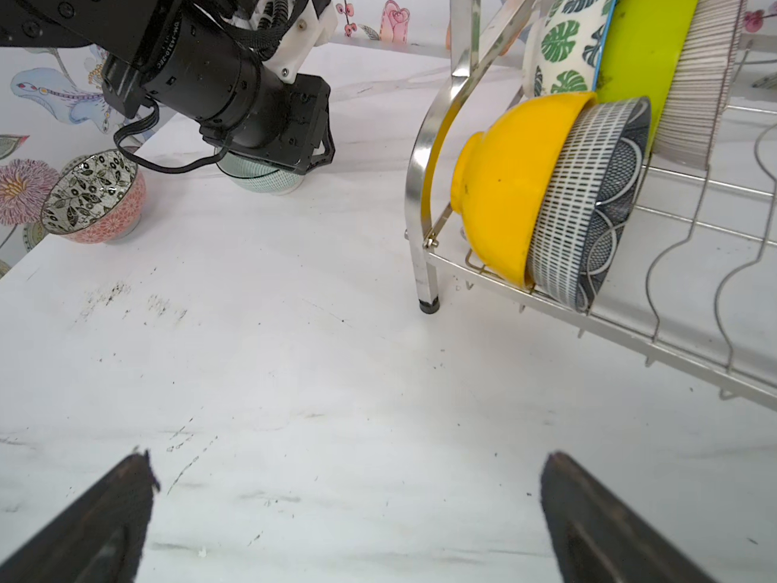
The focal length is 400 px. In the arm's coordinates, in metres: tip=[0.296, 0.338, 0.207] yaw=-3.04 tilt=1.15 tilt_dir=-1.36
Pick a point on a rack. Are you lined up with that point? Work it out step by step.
Rack: pixel (462, 5)
Where the gripper would land if lowered vertically: (417, 542)
Gap right in the image: about 0.067 m
Gap up in the image: about 0.196 m
Image right, in the arm's axes = (cos(yaw), sin(yaw)) = (cos(-3.04), sin(-3.04)) = (-0.995, -0.101)
Image up, in the arm's axes = (-sin(yaw), cos(yaw)) = (0.101, -0.995)
Move = gap right * image right + gap up * image up = 0.067 * (-0.995, -0.101) + 0.196 * (0.101, -0.995) = (-0.047, -0.202) m
Goal = tip + move = (0.296, 0.338) + (-0.047, -0.202) = (0.249, 0.136) m
Length of the move = sqrt((-0.047)^2 + (-0.202)^2) = 0.207 m
Lined up (within 0.02 m)? 0.207 >= 0.02, so no
